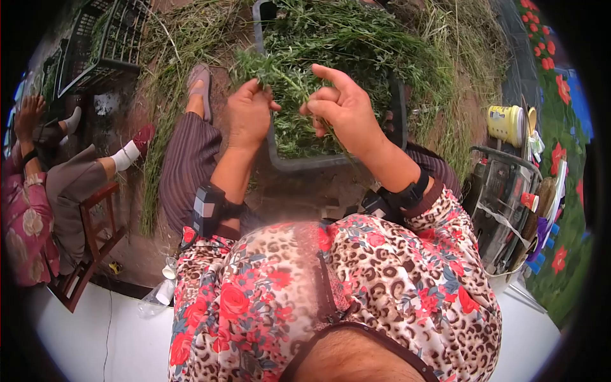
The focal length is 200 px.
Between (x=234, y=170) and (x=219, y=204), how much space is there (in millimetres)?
53

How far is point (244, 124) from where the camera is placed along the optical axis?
0.249 metres

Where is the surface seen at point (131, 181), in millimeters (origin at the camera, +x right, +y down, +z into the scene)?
(-744, -20, 632)

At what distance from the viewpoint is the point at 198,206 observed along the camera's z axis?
0.219m

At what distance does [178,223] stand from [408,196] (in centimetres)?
36.5

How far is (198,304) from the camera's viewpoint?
0.580 feet

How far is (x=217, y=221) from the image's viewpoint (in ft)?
0.834

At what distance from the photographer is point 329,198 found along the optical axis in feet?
2.541

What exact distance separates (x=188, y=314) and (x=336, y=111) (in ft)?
0.986

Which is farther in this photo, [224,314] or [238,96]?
[238,96]

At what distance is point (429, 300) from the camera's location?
14.1cm

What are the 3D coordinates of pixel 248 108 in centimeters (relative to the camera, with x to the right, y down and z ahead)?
(-6.9, -10.6, 24.6)

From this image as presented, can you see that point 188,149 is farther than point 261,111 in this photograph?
Yes

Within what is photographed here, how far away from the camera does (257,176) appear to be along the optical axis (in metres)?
0.724

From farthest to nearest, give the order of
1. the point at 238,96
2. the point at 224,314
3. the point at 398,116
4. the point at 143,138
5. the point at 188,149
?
the point at 143,138
the point at 398,116
the point at 188,149
the point at 238,96
the point at 224,314

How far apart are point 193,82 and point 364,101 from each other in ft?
1.933

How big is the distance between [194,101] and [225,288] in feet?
1.835

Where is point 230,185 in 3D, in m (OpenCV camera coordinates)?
(-0.097, -0.002, 0.266)

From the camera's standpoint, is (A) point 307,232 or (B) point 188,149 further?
(B) point 188,149

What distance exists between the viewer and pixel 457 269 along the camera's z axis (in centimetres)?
16.4

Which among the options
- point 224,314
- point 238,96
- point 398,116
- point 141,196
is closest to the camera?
point 224,314

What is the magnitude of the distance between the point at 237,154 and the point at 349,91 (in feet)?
0.555

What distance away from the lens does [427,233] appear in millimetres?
252
